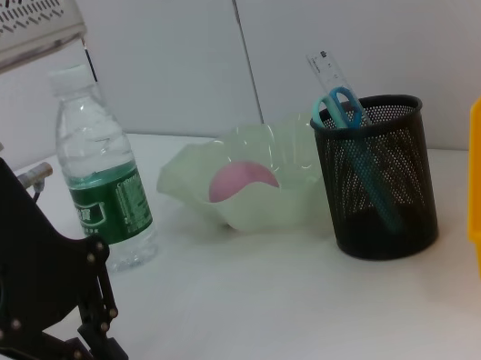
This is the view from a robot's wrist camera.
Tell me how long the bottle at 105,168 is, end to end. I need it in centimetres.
17.7 cm
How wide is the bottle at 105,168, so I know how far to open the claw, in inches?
2.3 in
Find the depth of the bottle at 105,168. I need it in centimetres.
46.3 cm
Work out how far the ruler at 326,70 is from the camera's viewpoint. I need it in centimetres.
44.4 cm
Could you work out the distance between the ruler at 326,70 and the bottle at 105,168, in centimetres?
20.2 cm
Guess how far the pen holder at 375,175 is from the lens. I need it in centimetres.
39.4 cm
